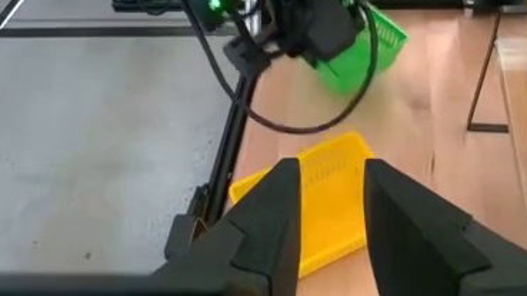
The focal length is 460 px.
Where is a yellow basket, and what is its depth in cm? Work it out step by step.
Location: (339, 196)
Edge pixels: (334, 139), (336, 259)
Apparent size = sqrt((336 - 334)**2 + (259 - 139)**2) = 120 px
Physical size ~ 12.9 cm
Depth = focal length * physical size / apparent size = 460 * 12.9 / 120 = 49.5 cm
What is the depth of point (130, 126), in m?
1.814
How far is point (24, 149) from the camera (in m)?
1.809
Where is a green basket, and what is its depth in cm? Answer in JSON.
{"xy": [343, 72], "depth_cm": 62.6}
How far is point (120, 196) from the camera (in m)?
1.596
